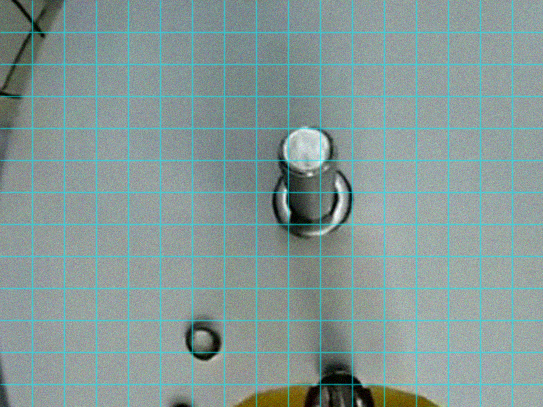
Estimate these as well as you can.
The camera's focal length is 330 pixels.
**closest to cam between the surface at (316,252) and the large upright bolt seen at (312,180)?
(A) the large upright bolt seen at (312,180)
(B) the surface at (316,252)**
A

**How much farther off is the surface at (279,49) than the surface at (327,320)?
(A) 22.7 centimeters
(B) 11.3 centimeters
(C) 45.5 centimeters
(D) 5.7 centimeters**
D

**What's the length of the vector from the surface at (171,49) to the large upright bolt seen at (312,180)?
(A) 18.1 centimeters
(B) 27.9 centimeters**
A

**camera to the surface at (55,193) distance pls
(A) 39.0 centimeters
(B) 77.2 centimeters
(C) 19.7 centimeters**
C

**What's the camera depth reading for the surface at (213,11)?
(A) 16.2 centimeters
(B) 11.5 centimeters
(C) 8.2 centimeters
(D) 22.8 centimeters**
D

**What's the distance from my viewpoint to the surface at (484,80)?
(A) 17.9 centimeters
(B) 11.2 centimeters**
A

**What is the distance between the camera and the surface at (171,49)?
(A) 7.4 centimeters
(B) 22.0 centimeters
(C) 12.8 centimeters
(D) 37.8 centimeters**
B

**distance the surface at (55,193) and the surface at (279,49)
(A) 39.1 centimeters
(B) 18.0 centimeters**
B

